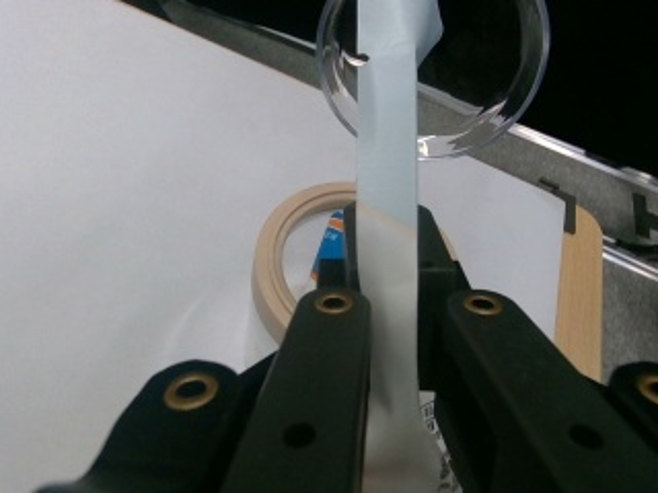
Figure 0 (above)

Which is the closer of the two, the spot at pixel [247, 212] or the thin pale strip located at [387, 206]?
the thin pale strip located at [387, 206]
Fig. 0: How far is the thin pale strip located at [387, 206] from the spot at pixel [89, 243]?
0.218 m
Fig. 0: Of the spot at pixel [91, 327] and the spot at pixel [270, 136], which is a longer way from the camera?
the spot at pixel [270, 136]
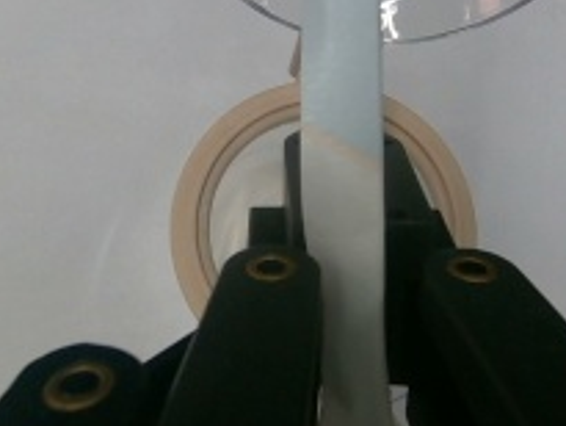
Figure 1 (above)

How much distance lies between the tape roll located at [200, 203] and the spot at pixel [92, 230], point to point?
0.103 m
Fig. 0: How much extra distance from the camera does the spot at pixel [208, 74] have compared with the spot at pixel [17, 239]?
0.103 m
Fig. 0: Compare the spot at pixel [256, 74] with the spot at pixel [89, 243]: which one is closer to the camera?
the spot at pixel [89, 243]
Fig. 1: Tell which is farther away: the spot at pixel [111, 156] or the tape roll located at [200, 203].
the spot at pixel [111, 156]
